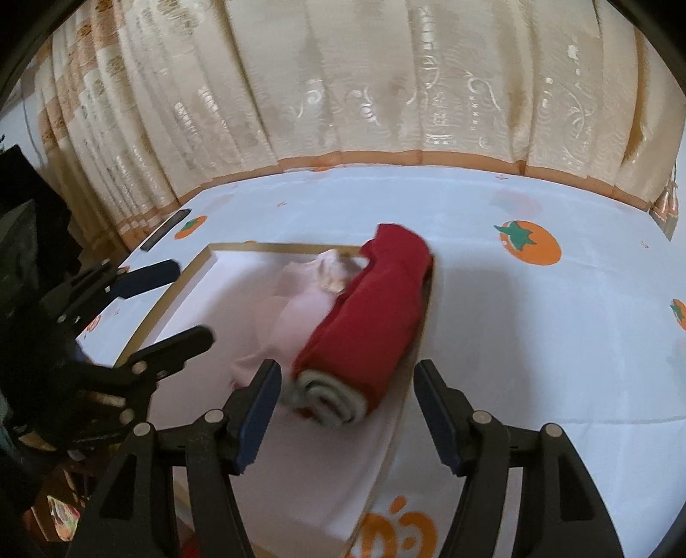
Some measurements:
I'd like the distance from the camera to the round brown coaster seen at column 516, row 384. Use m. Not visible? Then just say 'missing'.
missing
What's the camera's distance to the desk seen at column 536, row 344 in m? Not visible? Then just say 'missing'.
0.167
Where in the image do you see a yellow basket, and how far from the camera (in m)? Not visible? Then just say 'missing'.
missing
Between the spot at pixel column 288, row 448 and the spot at pixel column 299, row 215, what's the distance in m?
0.324
Compute the depth of the shallow drawer seen at column 189, row 301 in camera coordinates. Use m. Not visible? Then just say 'missing'.
0.305
